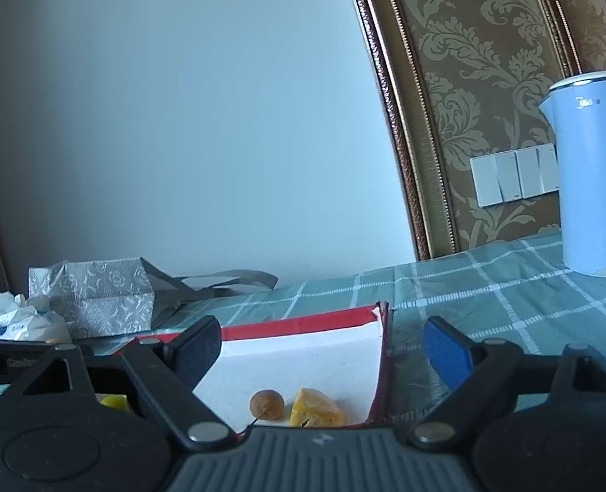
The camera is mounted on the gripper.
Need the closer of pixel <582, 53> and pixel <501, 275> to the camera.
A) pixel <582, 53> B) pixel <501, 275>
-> B)
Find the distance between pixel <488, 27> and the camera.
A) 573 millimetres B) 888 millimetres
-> A)
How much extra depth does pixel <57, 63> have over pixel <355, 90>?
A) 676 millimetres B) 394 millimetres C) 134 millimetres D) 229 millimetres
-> C)
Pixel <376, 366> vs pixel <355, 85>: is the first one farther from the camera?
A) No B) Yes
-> A)
